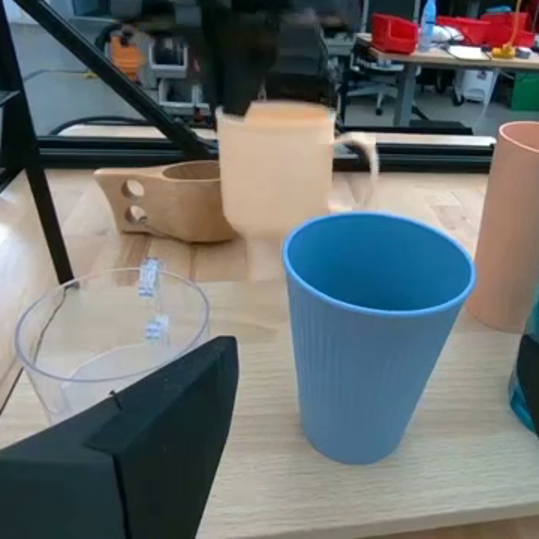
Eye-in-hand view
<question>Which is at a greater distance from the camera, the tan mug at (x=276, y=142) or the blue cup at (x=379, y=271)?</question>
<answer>The more distant is the tan mug.</answer>
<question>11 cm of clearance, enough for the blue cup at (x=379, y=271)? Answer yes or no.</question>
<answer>Yes.</answer>
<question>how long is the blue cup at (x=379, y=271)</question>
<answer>Best guess, 11.7 cm.</answer>
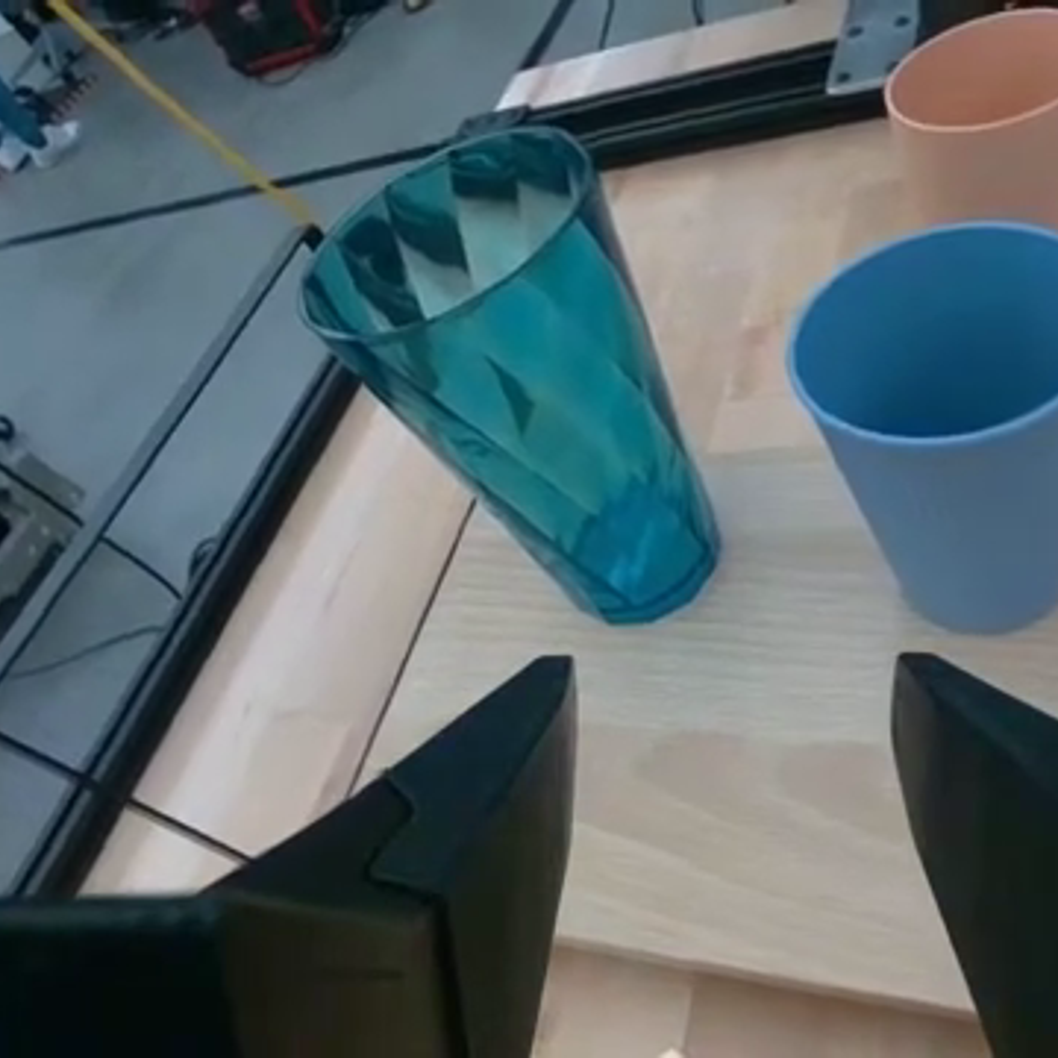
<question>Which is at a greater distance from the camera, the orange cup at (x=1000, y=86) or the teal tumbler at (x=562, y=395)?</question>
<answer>The more distant is the orange cup.</answer>
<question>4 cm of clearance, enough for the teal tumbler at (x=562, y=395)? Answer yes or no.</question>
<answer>No.</answer>
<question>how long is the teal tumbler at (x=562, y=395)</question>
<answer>Best guess, 14.9 cm.</answer>
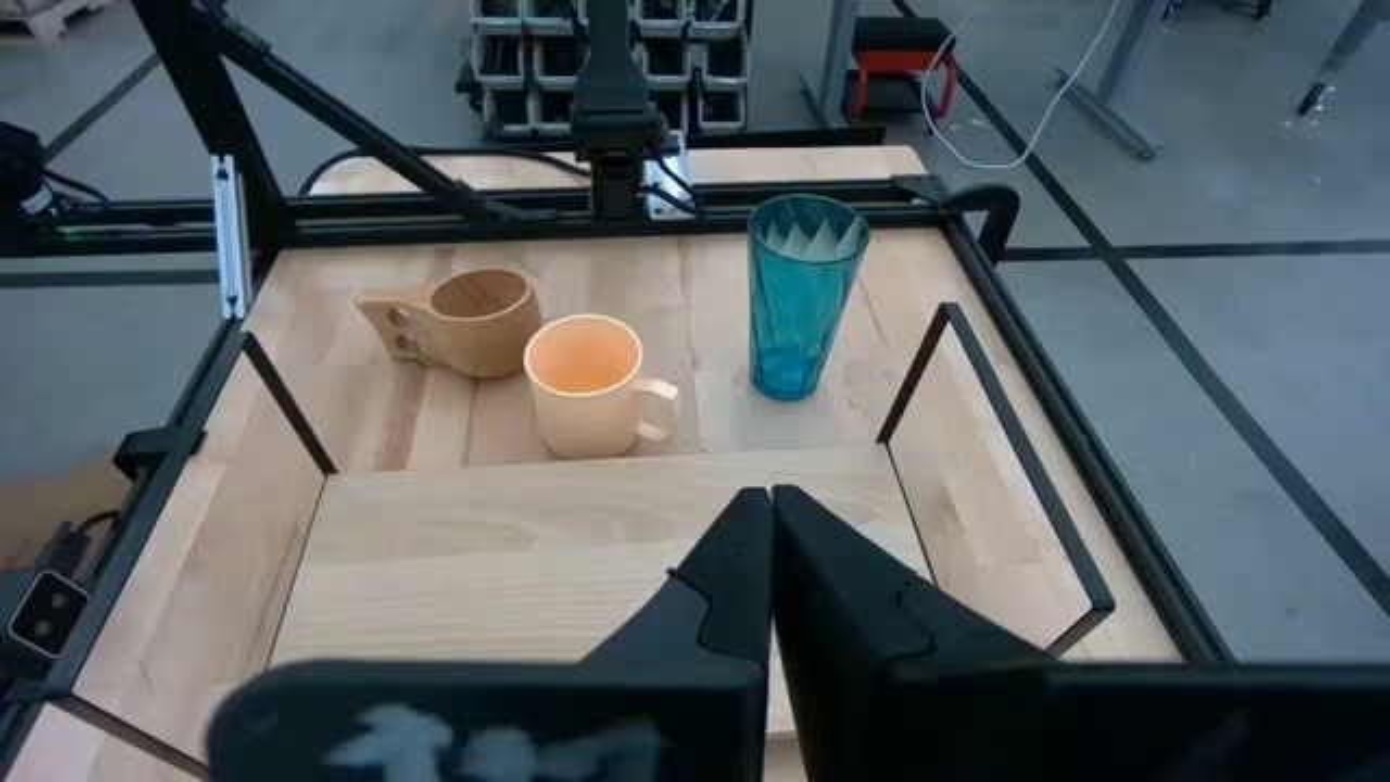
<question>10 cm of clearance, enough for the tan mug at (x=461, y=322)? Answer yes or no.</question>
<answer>Yes.</answer>
